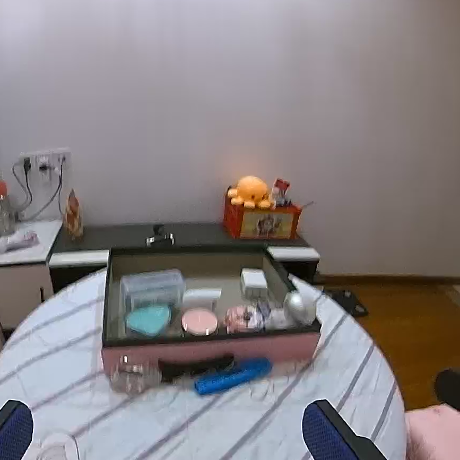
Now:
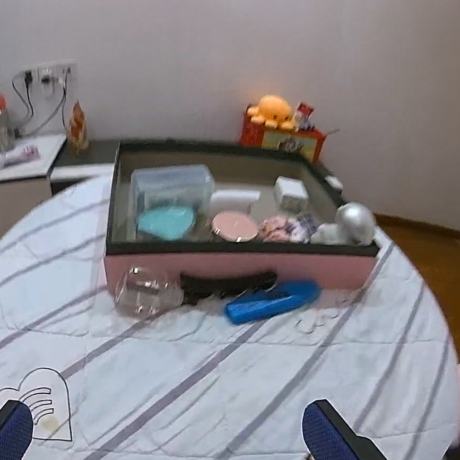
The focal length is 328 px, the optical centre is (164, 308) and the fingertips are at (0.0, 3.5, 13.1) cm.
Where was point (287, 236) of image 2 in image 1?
[245, 324]
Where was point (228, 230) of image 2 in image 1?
[194, 325]
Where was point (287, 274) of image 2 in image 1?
[243, 354]
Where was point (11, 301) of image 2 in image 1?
[31, 380]
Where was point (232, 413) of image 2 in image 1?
out of view
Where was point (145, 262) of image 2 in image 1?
[132, 352]
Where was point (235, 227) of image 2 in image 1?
[200, 322]
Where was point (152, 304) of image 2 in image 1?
[138, 384]
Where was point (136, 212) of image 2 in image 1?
[125, 311]
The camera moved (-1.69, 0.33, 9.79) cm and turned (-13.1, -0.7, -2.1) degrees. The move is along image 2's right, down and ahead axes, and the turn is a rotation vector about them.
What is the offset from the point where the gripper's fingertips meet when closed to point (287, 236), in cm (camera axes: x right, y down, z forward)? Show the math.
Same point in image 1: (245, 324)
Lens distortion: too large to triangulate
Depth by eye ≈ 33.1 cm
Right of the camera ≈ 13.3 cm
Down from the camera ≈ -7.8 cm
From the fingertips = (right, down, depth) − fingertips = (13.3, -7.8, 33.1) − (0.0, 3.5, 13.1) = (13.3, -11.3, 20.0) cm
Would closing now pinch that exact spot? no
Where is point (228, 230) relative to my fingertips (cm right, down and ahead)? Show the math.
Same point in image 1: (194, 325)
Lens distortion: too large to triangulate
Depth by eye ≈ 28.5 cm
Right of the camera ≈ 5.7 cm
Down from the camera ≈ -7.1 cm
From the fingertips = (right, down, depth) − fingertips = (5.7, -7.1, 28.5) − (0.0, 3.5, 13.1) = (5.7, -10.6, 15.4) cm
Would closing now pinch that exact spot? no
